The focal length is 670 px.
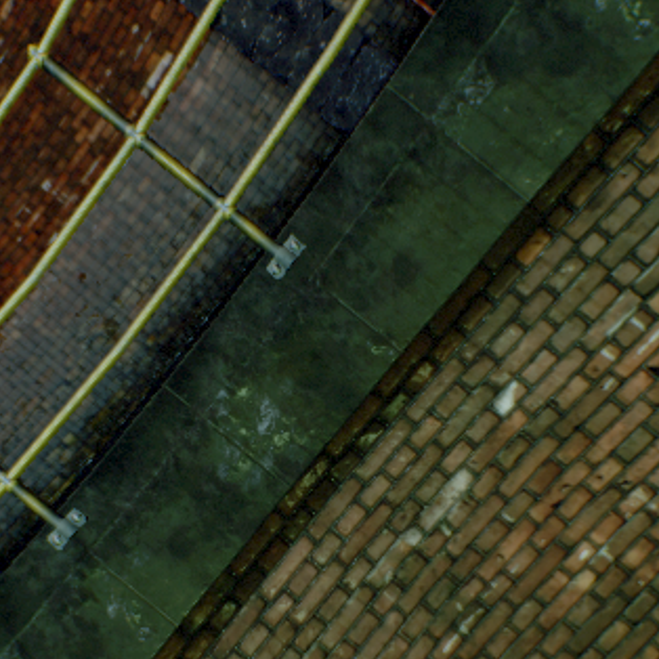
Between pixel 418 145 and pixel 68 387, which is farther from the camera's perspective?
pixel 68 387

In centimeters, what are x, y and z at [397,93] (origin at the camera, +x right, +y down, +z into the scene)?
(24, -84, 273)

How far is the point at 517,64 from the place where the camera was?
2.62 m

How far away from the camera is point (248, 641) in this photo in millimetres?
2893

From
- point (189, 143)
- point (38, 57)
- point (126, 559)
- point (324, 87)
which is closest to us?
point (126, 559)

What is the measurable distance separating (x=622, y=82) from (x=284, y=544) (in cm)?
222

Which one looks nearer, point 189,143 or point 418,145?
point 418,145

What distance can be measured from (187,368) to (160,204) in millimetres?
3923

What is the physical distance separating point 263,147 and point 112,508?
1.56m

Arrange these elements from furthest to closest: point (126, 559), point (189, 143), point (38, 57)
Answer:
point (189, 143) → point (38, 57) → point (126, 559)

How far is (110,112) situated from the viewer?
282 cm

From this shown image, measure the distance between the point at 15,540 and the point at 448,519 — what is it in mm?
4311

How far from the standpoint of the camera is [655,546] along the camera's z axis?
3.04 metres

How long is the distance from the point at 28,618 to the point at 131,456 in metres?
0.77

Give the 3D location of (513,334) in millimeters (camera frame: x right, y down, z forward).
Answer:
(794, 52, 3058)

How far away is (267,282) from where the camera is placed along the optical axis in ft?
9.22

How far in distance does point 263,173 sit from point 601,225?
3.87 m

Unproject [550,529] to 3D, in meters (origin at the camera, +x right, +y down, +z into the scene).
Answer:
(1.01, 0.94, 3.06)

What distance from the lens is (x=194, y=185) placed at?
280cm

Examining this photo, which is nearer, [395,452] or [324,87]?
[395,452]

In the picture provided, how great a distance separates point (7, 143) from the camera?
6426 millimetres

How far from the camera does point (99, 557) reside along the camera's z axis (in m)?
2.58

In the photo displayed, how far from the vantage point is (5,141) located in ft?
21.1
